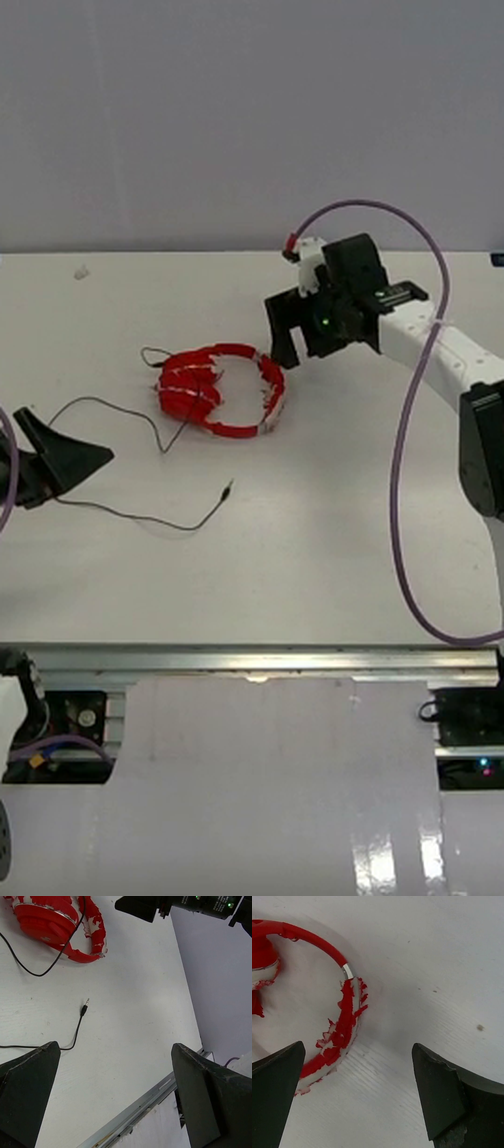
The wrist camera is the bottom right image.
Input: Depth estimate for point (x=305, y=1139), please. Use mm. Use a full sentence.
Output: The camera is separated from point (x=305, y=1139) by 240 millimeters.
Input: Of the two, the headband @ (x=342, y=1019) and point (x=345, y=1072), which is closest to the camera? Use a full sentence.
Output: Between the headband @ (x=342, y=1019) and point (x=345, y=1072), the one closer to the camera is the headband @ (x=342, y=1019).
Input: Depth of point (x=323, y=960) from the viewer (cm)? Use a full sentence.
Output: Point (x=323, y=960) sits 21.2 centimeters from the camera.
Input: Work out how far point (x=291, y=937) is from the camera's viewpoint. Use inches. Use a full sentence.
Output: The range from the camera to point (x=291, y=937) is 7.5 inches.
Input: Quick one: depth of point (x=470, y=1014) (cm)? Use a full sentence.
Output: Point (x=470, y=1014) is at a depth of 19.9 centimeters.
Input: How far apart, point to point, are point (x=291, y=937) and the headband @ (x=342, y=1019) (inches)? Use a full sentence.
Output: Measured point to point, point (x=291, y=937) and the headband @ (x=342, y=1019) are 3.6 inches apart.
